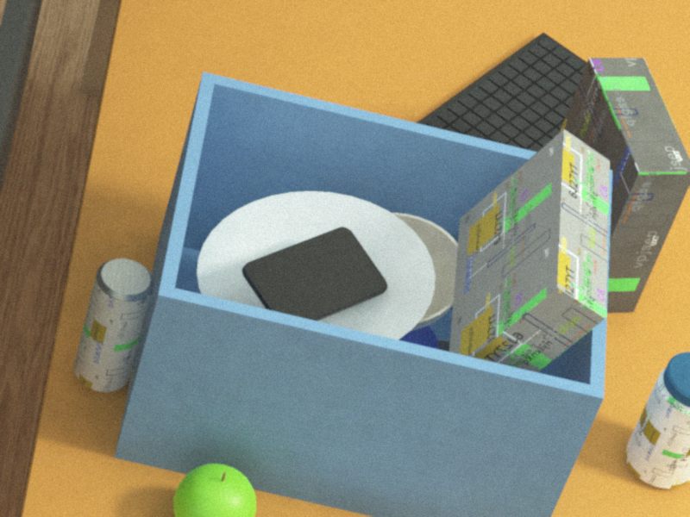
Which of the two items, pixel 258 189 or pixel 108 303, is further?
pixel 258 189

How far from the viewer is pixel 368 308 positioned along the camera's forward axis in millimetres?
2626

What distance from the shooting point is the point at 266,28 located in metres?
3.097

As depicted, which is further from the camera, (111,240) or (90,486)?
(111,240)

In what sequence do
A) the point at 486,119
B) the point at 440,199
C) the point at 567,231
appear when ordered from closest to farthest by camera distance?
the point at 567,231
the point at 440,199
the point at 486,119

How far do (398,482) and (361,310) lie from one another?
0.528 feet

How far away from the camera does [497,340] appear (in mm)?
2524

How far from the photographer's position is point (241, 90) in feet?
8.805

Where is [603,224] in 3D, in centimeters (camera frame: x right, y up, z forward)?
(23.2, 3.1, 257.9)

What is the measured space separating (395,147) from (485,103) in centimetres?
37.2

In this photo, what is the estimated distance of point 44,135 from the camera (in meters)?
4.030

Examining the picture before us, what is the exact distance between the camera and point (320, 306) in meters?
2.570

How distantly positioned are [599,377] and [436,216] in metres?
0.315

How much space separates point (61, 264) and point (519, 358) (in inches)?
56.39

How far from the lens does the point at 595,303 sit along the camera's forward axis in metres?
2.497

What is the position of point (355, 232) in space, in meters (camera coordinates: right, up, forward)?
(0.010, 0.025, 2.690)

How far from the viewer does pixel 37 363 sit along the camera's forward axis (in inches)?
146.80
